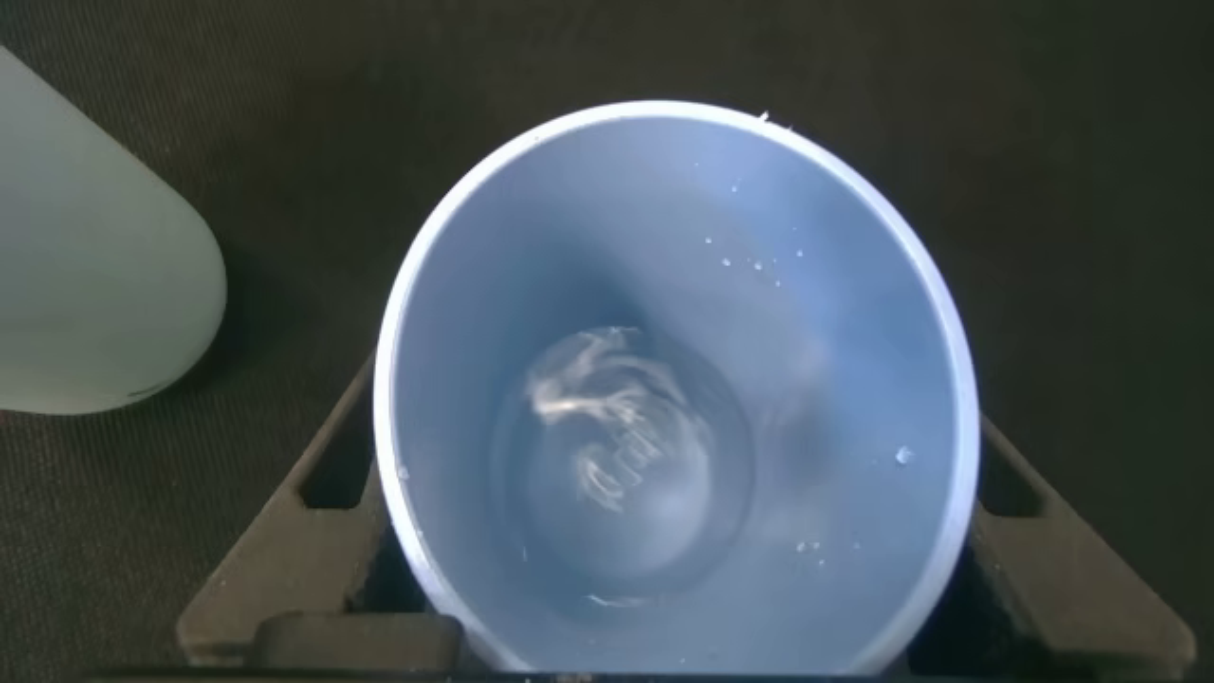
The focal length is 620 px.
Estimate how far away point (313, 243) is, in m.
0.187
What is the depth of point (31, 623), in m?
0.157
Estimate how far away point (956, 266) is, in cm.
20.6
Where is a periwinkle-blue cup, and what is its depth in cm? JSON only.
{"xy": [833, 285], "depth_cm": 9.6}
